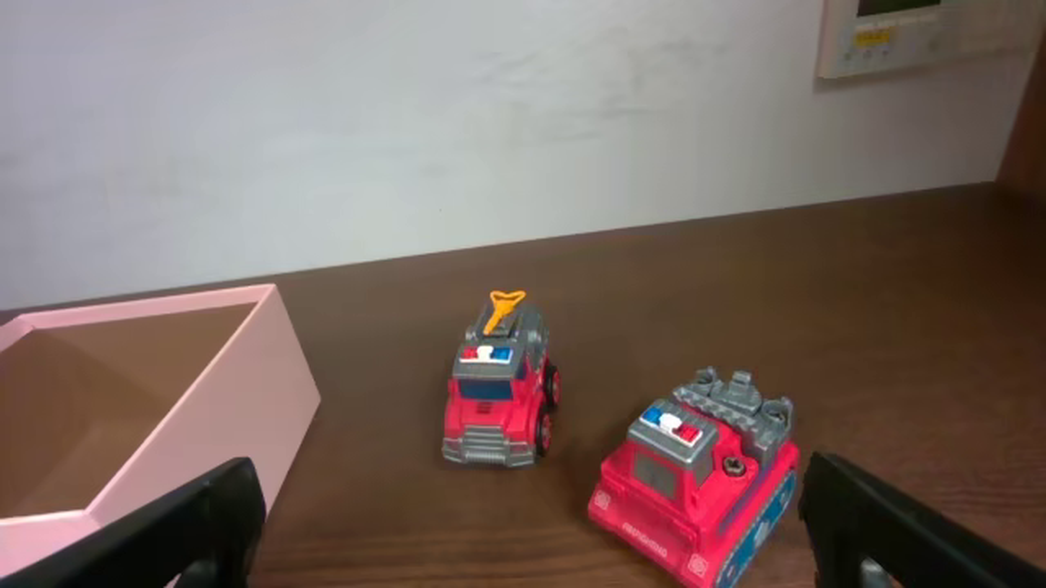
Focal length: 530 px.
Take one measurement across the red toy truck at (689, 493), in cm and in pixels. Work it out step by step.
Physical size: about 9.8 cm
Endpoints: (646, 555), (759, 393)
Size in pixels = sqrt((759 - 646)^2 + (555 - 393)^2) = 198 px
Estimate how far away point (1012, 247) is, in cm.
47.9
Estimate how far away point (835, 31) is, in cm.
52.9
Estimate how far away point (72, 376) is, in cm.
38.7
